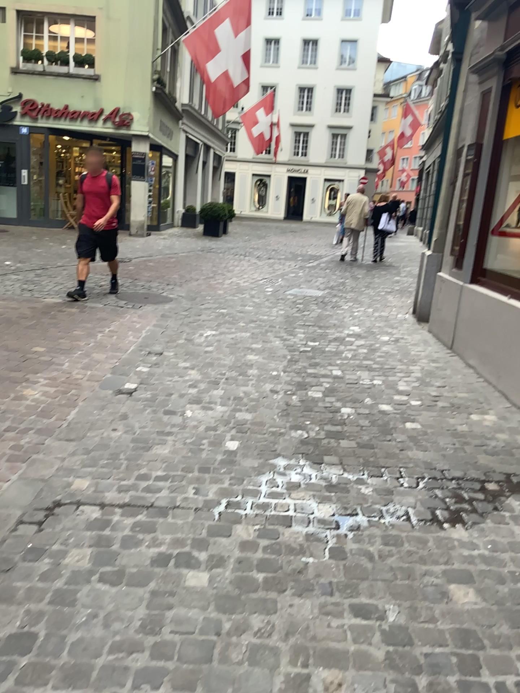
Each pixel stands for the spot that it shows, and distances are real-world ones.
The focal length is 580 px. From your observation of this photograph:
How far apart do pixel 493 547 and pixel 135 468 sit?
165 centimetres

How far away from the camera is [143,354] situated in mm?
4582

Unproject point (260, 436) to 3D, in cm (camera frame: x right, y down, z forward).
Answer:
(1, 56, 330)

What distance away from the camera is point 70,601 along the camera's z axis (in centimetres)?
192

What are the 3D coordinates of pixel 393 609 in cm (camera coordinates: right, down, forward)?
(45, 91, 193)

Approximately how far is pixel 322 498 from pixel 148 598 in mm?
982

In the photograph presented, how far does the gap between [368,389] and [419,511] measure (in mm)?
1667

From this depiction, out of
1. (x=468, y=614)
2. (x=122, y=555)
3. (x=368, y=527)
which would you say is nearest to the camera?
(x=468, y=614)

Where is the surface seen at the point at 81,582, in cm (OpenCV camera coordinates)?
(-62, 85, 200)

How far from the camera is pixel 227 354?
473cm

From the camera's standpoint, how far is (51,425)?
130 inches

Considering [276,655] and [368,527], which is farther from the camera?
[368,527]

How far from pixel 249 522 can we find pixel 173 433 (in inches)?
39.6

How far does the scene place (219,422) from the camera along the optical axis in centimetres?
346

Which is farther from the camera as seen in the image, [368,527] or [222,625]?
[368,527]

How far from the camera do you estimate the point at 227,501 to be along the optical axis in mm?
2572

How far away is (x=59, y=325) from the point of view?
16.2 ft

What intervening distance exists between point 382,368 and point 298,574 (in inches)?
109

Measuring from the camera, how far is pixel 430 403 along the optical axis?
4043 millimetres

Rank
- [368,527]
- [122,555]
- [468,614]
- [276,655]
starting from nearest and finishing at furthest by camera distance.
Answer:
[276,655]
[468,614]
[122,555]
[368,527]

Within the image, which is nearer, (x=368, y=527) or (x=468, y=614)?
(x=468, y=614)

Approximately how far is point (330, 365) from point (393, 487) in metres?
1.90

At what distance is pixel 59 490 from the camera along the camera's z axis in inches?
102
